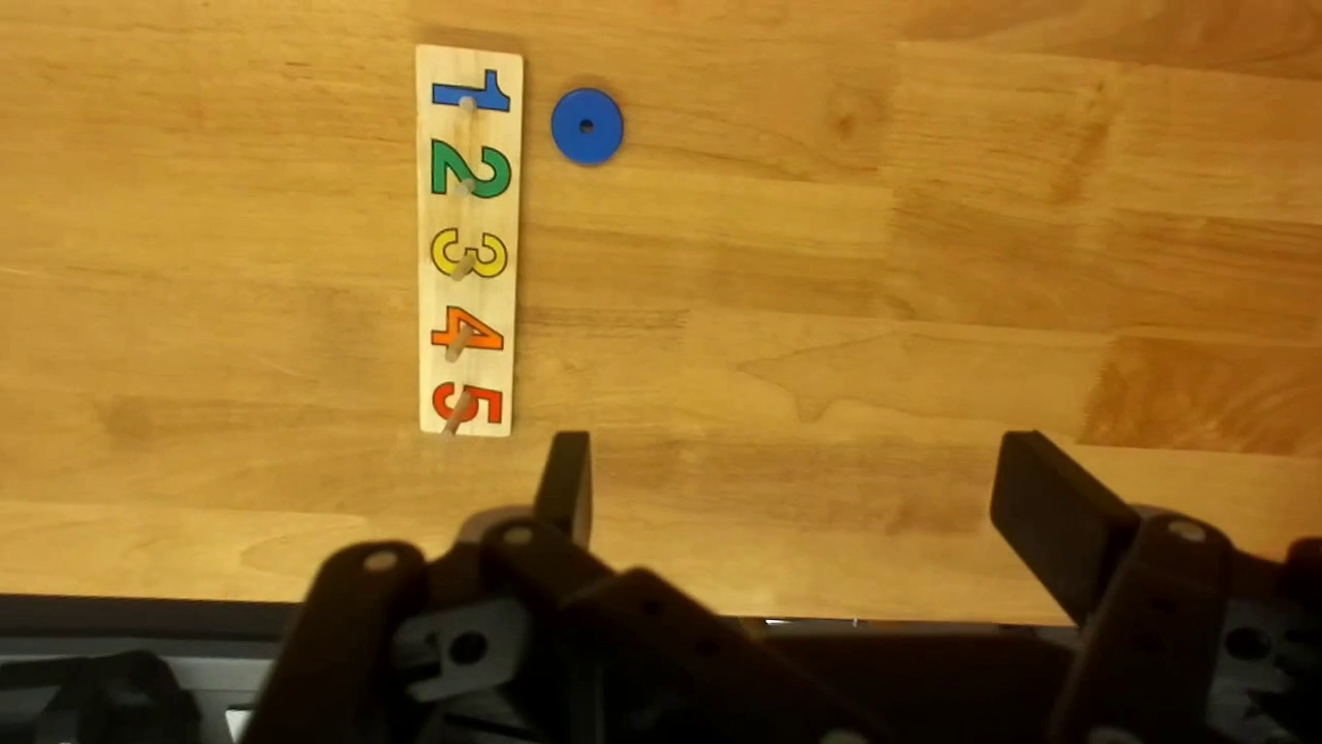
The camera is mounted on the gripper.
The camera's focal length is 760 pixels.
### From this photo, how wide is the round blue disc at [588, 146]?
3.9 centimetres

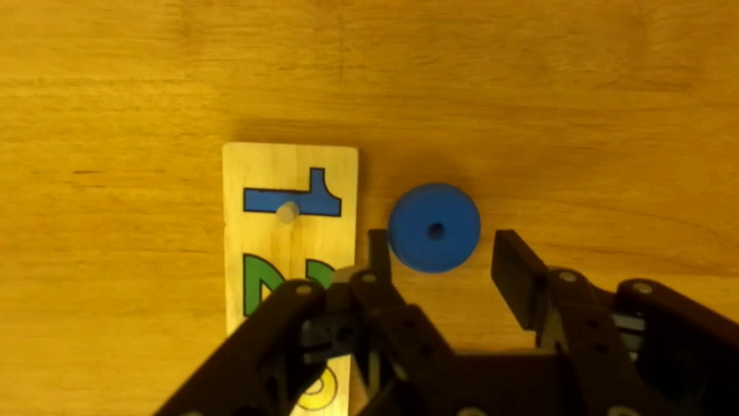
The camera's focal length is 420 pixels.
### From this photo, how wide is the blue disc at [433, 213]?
3.7 centimetres

